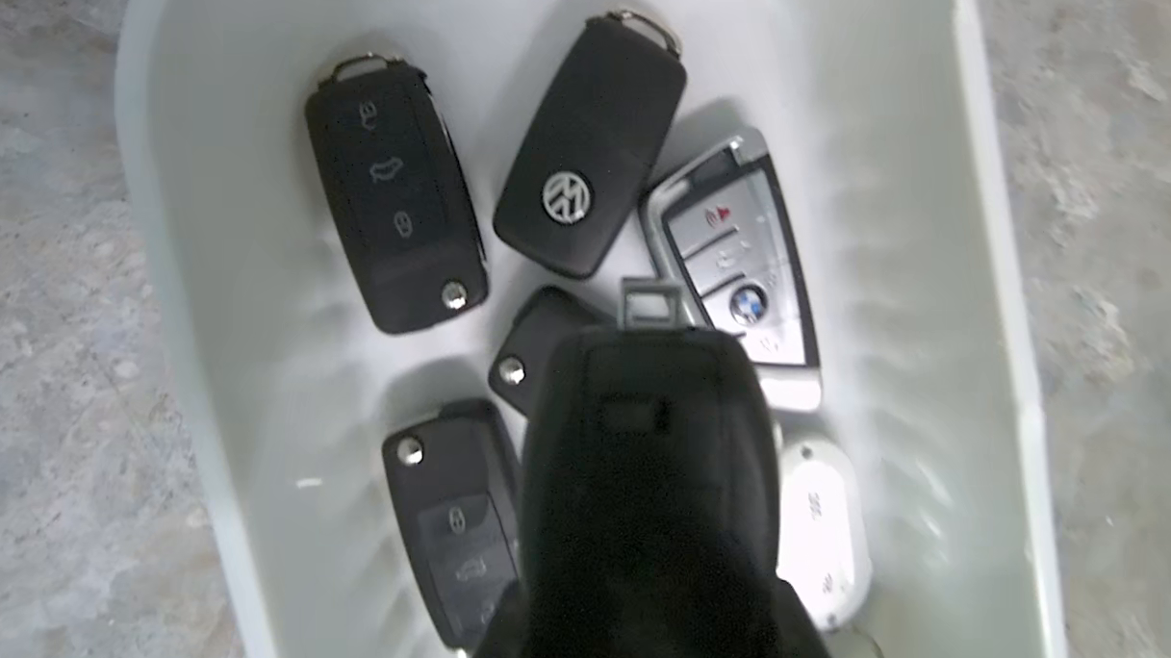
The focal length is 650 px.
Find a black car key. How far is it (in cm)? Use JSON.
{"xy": [388, 164], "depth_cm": 16.6}
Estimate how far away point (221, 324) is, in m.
0.134
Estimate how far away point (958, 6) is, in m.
0.126
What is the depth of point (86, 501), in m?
0.183
